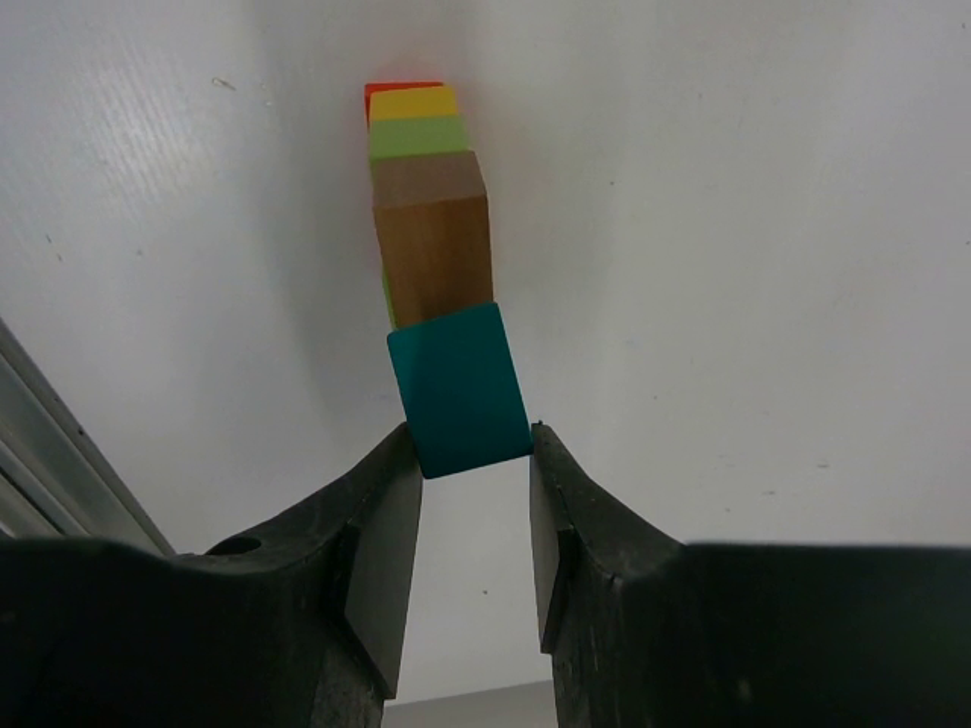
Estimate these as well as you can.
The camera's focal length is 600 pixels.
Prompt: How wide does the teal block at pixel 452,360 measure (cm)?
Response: 2.5 cm

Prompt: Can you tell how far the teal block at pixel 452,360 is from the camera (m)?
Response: 0.130 m

